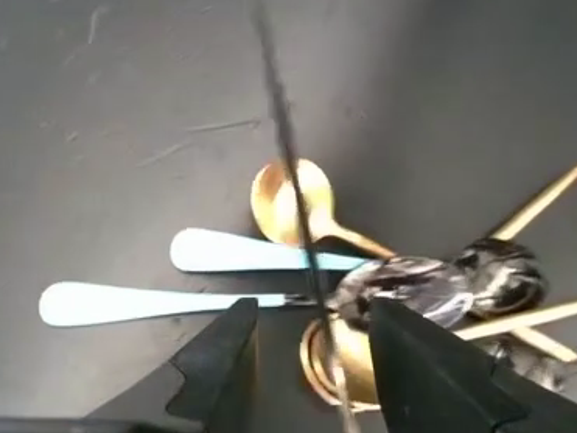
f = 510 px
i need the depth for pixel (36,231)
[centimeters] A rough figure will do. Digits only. 21
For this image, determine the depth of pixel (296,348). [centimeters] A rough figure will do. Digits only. 21
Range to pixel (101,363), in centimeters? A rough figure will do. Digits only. 19
